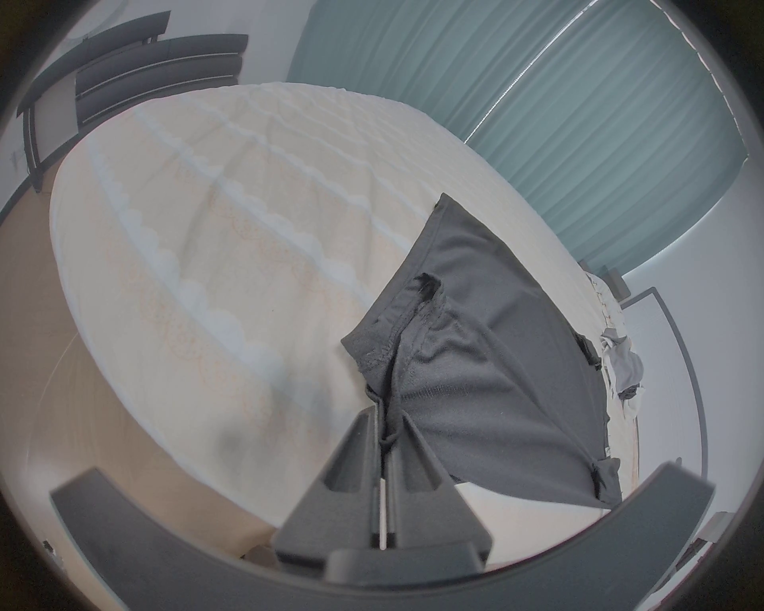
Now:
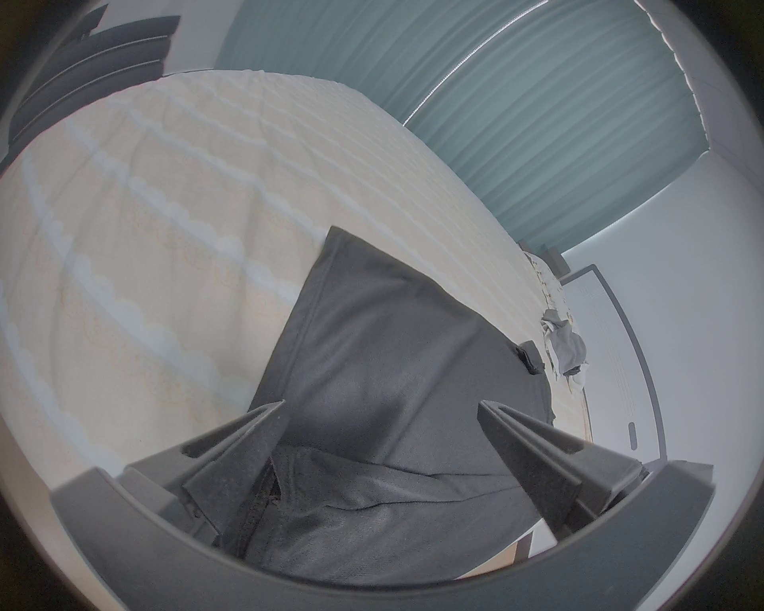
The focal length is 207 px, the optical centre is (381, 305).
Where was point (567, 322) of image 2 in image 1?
[626, 339]
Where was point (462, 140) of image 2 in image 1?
[520, 158]
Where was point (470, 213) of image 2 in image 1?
[532, 225]
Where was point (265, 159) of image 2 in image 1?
[370, 154]
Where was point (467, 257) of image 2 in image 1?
[531, 258]
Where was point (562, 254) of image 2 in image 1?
[623, 276]
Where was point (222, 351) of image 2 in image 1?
[357, 263]
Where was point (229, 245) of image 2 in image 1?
[359, 201]
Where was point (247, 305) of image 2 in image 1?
[374, 240]
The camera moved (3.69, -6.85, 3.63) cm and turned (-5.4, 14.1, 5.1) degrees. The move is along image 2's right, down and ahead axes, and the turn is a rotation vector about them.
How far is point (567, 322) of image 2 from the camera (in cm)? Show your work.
Match in image 1: (626, 339)
Lens distortion: too large to triangulate
Estimated depth ~ 59.6 cm
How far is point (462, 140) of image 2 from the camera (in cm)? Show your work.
Match in image 1: (520, 158)
Lens distortion: too large to triangulate
Estimated depth ~ 106.2 cm
